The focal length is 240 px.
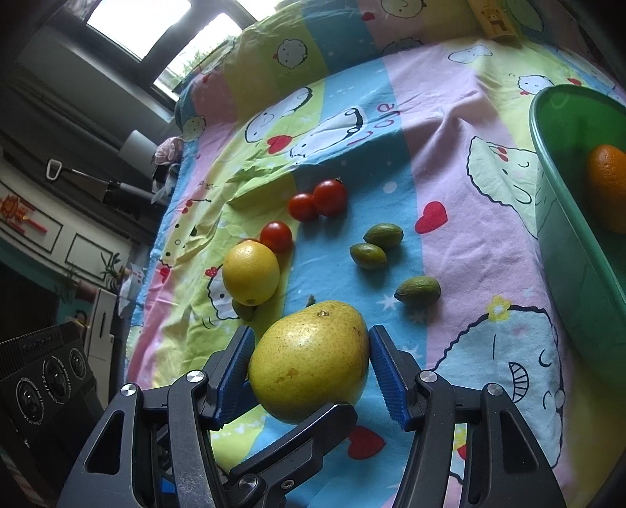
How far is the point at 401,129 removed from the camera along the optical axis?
176mm

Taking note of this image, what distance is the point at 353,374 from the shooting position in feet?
0.304

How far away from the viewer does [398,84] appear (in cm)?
23.5

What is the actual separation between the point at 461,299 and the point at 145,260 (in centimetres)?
218.4

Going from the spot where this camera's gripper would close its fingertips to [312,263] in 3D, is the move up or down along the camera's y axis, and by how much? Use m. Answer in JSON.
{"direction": "up", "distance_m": 0.040}

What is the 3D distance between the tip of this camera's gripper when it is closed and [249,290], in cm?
8.1

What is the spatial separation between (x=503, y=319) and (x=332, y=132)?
0.835 feet

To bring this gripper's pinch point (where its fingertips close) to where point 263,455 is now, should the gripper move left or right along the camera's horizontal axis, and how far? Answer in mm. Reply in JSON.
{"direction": "left", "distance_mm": 17}

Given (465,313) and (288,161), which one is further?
(288,161)

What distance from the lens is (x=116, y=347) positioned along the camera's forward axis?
1.431m

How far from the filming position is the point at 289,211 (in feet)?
0.756

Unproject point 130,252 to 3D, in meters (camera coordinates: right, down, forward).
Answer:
(-1.802, -0.148, 1.910)

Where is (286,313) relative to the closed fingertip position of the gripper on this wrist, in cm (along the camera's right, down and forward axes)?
(-2.2, 0.3, 7.4)

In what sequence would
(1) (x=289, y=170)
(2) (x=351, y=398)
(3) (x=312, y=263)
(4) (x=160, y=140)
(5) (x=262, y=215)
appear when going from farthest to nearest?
(4) (x=160, y=140) → (5) (x=262, y=215) → (1) (x=289, y=170) → (3) (x=312, y=263) → (2) (x=351, y=398)

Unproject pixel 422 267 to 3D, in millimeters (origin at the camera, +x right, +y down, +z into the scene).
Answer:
(74, 0, 150)

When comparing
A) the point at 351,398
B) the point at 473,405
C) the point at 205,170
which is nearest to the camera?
the point at 473,405

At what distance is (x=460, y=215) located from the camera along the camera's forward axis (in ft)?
0.440

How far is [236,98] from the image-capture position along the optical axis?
1.524 ft

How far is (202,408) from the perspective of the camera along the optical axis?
6.4 cm

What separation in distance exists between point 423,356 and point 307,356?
0.081 m

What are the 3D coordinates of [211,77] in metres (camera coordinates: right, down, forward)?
(-0.259, -0.492, 0.439)

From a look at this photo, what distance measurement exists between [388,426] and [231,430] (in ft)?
0.426

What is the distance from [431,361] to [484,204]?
0.333ft

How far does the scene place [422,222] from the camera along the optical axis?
0.523 feet

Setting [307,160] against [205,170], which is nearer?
[307,160]

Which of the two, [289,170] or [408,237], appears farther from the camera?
[289,170]

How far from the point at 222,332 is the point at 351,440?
0.161 meters
